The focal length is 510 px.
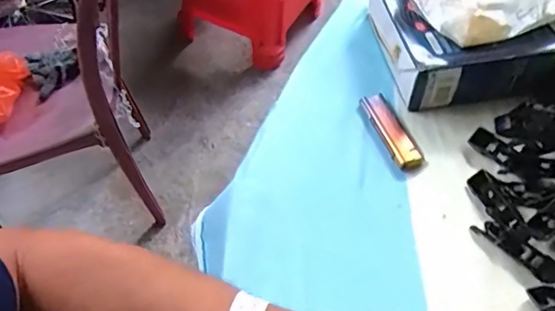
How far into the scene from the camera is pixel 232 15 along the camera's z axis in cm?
167.9

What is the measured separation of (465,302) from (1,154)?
2.846ft

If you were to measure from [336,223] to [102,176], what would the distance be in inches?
44.34

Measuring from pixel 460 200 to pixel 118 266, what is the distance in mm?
271

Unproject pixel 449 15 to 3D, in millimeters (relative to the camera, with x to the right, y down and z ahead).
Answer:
(149, -122, 446)

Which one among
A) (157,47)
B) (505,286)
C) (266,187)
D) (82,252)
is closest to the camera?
(82,252)

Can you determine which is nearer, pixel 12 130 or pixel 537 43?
pixel 537 43

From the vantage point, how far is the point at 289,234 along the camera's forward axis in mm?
411

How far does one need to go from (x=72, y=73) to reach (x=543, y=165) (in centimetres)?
93.9

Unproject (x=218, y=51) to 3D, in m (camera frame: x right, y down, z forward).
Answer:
(-0.203, -0.359, 1.730)

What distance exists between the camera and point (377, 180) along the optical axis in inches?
17.22

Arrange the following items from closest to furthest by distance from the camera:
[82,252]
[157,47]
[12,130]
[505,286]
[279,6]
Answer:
[82,252], [505,286], [12,130], [279,6], [157,47]

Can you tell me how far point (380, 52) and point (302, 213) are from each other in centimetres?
19.5

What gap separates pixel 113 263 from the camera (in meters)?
0.337

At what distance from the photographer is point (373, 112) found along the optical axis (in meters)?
0.467

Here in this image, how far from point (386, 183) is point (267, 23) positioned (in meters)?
1.299

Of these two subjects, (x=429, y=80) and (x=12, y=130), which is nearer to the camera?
(x=429, y=80)

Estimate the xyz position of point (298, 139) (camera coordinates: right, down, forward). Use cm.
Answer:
(1.8, -1.5, 45.8)

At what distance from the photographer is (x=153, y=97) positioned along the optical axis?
178.1cm

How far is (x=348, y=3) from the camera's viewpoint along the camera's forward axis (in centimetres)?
56.9

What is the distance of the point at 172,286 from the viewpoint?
0.331 m

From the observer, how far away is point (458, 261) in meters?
0.393

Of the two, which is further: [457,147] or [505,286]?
[457,147]
